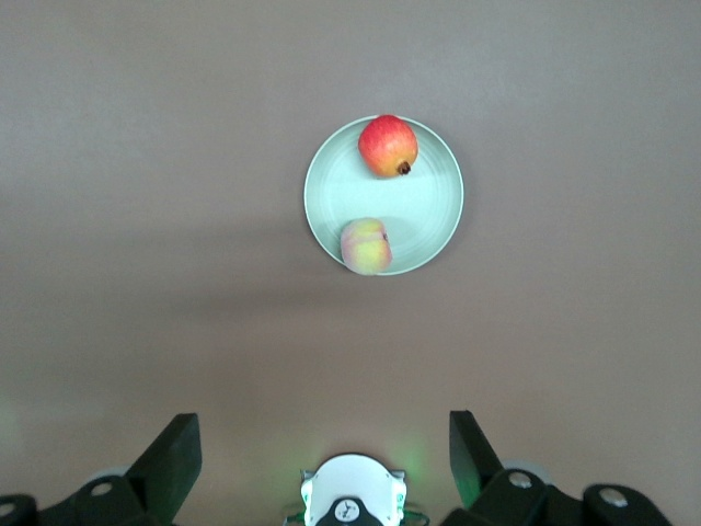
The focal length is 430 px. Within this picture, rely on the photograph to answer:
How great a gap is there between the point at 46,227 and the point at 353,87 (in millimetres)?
522

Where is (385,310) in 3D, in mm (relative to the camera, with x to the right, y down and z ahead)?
(50, 72, 664)

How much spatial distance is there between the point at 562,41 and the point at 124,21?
590mm

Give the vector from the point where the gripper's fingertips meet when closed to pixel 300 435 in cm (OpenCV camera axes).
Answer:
(-8.0, 23.7, 57.0)

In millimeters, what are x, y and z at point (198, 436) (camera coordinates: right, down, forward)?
(-55, 61, 150)

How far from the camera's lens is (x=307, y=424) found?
0.727m

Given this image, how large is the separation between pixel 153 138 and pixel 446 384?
0.588 metres

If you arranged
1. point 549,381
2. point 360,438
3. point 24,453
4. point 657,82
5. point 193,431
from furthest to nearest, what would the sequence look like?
point 24,453 → point 360,438 → point 549,381 → point 657,82 → point 193,431

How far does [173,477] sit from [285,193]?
52.8 cm

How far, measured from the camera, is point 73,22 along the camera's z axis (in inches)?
22.81

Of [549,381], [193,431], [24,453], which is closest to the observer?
[193,431]

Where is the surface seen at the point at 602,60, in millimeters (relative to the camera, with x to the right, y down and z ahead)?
(329, -269, 553)

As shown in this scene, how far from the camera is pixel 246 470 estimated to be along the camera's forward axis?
2.495 ft

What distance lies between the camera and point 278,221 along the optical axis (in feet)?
2.091

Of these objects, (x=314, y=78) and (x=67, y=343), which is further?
(x=67, y=343)

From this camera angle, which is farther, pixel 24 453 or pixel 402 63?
pixel 24 453

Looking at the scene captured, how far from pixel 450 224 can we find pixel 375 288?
0.150m

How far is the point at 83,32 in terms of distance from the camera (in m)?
0.582

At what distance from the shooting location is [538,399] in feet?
2.260

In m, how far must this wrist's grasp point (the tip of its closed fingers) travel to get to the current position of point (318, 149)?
0.499

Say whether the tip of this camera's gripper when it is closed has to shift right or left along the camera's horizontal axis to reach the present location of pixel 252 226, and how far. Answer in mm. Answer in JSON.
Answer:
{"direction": "left", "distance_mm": 141}

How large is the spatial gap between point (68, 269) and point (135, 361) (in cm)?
18.4

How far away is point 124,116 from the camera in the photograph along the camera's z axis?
609 mm

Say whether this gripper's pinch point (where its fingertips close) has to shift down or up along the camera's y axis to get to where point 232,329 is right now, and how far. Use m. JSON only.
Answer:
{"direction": "down", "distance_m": 0.045}

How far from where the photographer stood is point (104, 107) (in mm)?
607

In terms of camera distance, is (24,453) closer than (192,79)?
No

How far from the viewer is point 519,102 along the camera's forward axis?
573 millimetres
